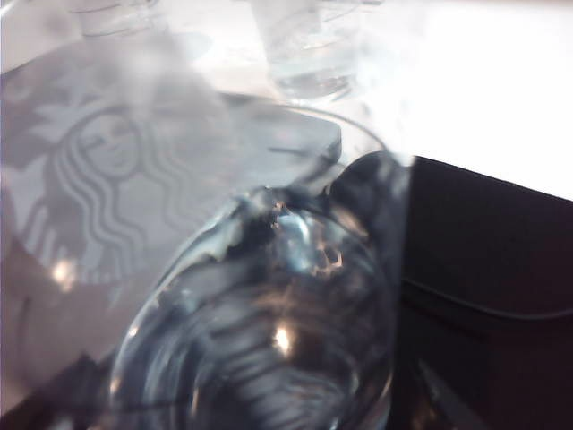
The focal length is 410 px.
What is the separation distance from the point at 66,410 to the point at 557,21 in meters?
0.401

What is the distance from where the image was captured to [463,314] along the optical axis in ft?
0.472

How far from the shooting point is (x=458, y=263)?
16.0cm

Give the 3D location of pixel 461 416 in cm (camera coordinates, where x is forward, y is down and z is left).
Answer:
(7.9, 3.9, -3.3)

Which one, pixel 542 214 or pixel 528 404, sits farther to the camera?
pixel 542 214

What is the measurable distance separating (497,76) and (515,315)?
7.54 inches

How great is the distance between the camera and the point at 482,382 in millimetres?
126

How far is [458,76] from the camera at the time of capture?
28.0 cm

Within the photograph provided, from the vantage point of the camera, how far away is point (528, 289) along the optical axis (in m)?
0.147

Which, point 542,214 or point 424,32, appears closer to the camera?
point 542,214

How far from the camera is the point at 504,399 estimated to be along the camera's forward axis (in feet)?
0.399

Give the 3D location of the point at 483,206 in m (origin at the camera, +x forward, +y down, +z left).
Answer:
(0.181, -0.003, -0.085)

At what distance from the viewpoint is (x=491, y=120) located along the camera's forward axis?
0.774ft

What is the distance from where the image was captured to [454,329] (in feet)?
0.461

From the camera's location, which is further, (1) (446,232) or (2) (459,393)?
(1) (446,232)

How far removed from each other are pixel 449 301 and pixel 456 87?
0.175 m

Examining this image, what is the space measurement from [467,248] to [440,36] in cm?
23.8

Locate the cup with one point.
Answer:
(225, 296)
